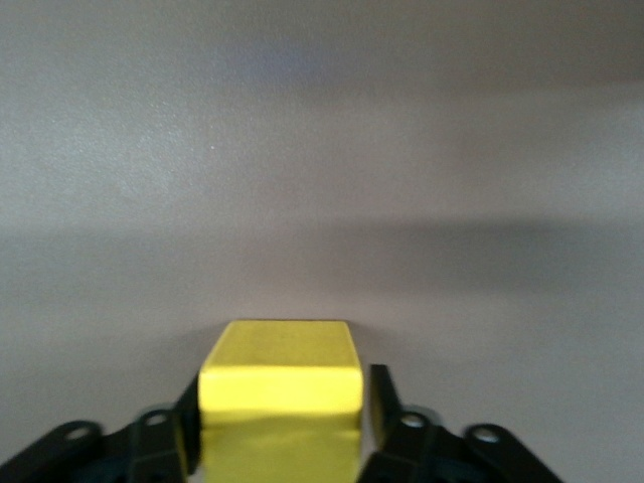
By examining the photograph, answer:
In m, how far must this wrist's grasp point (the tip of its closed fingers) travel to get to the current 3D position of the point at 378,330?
0.041

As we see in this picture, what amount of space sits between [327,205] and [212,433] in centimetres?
9.1

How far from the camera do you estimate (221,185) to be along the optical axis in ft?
0.514

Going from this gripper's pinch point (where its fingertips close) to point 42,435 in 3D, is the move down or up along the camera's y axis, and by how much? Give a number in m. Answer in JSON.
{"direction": "down", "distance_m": 0.023}

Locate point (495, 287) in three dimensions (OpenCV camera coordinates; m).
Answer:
(0.073, 0.019, 0.167)

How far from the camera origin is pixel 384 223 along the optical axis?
16.1 centimetres

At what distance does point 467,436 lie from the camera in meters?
0.105

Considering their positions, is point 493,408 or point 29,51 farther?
point 493,408

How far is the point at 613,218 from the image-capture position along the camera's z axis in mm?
165

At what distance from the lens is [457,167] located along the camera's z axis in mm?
160

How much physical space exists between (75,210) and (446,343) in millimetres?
164

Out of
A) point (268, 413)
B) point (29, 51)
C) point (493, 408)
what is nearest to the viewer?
point (268, 413)

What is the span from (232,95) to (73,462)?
0.129 meters

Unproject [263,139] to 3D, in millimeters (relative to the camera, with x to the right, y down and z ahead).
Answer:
(-25, -41, 155)

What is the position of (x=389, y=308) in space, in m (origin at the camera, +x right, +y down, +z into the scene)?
(0.028, 0.028, 0.166)

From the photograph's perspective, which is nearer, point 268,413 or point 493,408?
point 268,413

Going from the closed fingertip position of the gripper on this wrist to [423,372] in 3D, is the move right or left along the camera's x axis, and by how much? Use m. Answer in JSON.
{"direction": "right", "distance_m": 0.054}

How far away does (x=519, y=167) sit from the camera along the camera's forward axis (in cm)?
16.1

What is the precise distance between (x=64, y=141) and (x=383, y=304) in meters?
0.144

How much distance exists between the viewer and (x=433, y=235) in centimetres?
16.3

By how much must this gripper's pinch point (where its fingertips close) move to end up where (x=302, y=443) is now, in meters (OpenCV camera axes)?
(0.004, 0.003, -0.042)

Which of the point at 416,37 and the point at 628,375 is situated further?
the point at 628,375

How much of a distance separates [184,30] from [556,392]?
22.0 centimetres

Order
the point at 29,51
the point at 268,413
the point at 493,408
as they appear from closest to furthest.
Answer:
the point at 268,413 → the point at 29,51 → the point at 493,408

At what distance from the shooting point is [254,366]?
122mm

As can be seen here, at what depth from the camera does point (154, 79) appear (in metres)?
0.151
